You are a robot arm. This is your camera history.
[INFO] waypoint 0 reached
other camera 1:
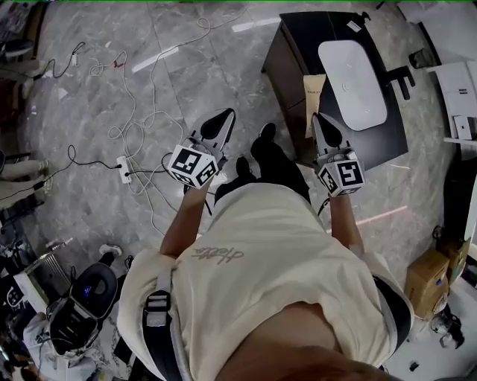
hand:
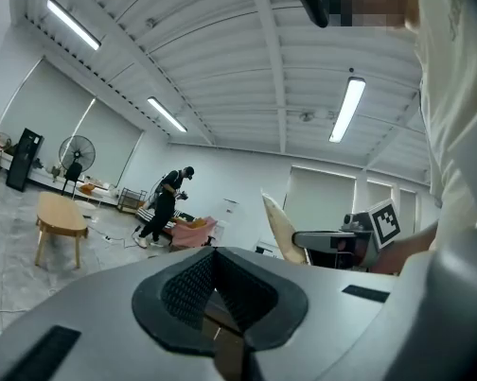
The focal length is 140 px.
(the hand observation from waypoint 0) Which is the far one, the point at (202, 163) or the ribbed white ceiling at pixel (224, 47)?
point at (202, 163)
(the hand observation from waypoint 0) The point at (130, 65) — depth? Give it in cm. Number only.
153
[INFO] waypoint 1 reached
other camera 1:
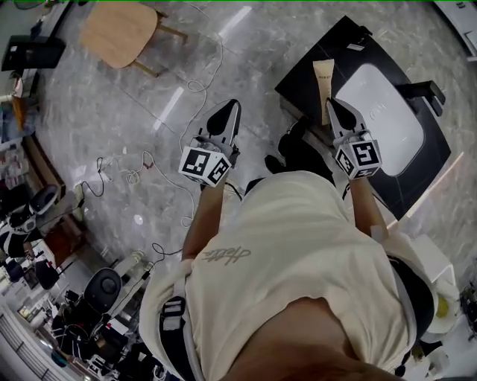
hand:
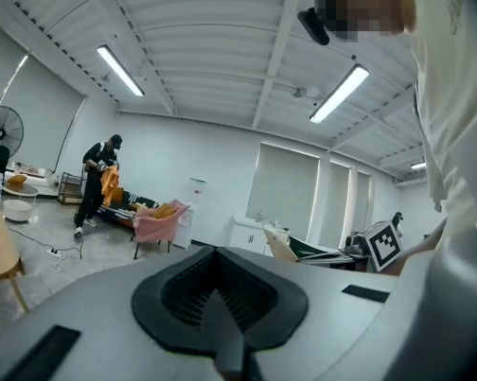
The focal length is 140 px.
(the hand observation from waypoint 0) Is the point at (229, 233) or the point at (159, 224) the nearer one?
point at (159, 224)
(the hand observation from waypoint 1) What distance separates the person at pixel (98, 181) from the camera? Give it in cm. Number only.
157
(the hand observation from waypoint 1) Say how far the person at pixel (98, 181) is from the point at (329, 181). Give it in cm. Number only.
475
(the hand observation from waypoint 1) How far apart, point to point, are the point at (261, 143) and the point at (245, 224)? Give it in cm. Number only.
186
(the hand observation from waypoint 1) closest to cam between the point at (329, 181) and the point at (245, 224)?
point at (245, 224)
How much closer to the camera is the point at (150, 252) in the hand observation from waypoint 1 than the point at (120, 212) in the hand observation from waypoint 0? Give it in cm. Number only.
127
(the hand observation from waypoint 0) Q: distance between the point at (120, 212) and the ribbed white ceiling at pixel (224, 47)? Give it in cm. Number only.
442
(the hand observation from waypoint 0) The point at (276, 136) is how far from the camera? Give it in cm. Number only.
301
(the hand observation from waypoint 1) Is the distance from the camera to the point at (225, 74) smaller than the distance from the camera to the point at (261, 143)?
yes
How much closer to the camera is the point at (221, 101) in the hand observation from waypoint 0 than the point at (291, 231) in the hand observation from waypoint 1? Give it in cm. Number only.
83
